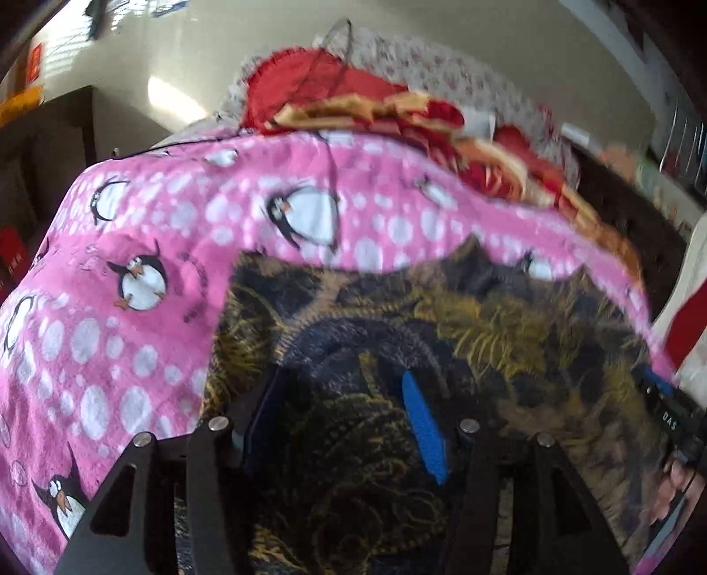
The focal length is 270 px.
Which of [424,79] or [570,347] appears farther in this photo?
[424,79]

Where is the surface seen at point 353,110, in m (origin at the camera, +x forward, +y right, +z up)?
(0.231, 0.012, 0.201)

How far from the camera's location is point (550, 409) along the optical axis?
11.5 cm

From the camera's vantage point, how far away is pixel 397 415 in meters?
0.10

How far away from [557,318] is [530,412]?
7.8 centimetres

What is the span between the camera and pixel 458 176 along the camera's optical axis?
252 mm

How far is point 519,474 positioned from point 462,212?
18.3 cm

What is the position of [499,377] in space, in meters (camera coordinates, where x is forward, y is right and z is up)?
(0.124, 0.085, -0.040)

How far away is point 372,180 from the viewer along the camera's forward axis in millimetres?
190

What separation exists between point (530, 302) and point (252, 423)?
0.17 metres

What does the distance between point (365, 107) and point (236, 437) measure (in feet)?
0.98

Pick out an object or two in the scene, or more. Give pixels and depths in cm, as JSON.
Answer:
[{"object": "dark patterned garment", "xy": [397, 335], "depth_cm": 12.4}, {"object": "pink blanket", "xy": [132, 247], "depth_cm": 13.1}]

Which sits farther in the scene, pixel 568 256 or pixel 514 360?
pixel 568 256

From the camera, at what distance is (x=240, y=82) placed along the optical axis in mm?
534

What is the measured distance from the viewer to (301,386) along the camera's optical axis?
104 mm

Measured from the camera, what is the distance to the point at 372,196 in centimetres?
17.7

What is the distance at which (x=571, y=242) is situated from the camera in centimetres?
22.4

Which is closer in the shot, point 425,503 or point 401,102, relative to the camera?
point 425,503
